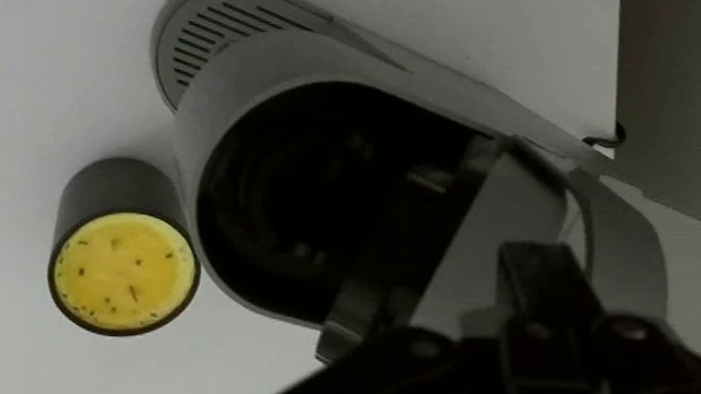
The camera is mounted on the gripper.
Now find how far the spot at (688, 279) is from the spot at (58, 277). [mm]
361 mm
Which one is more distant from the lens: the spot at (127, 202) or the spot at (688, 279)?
The spot at (127, 202)
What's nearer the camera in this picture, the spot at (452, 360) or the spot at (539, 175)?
The spot at (452, 360)
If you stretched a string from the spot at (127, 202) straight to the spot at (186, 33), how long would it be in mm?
119 mm
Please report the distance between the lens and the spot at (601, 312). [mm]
135 mm
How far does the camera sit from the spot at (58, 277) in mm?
498 mm
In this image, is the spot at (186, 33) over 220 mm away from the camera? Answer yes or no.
Yes
